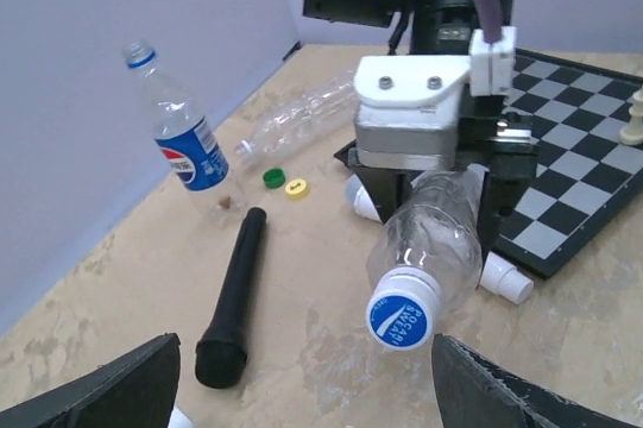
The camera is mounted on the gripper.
Question: If you pan a magnifier upward starting at the photo's bottom edge, which of the bottle seen at [183, 136] or the black microphone does it pass over first?
A: the bottle
B: the black microphone
Answer: B

Question: If the left and right halves of the photo were swapped, would the black microphone end up in the left half?
A: yes
B: no
Answer: B

Question: In a sideways sweep starting at the far left edge of the camera view, does the gripper line up with the bottle seen at [183, 136] after or before its current spot?
A: after
B: before
Answer: B

Question: Choose false or true: in the wrist camera view, the gripper is to the left of the black microphone.
A: false
B: true
Answer: A

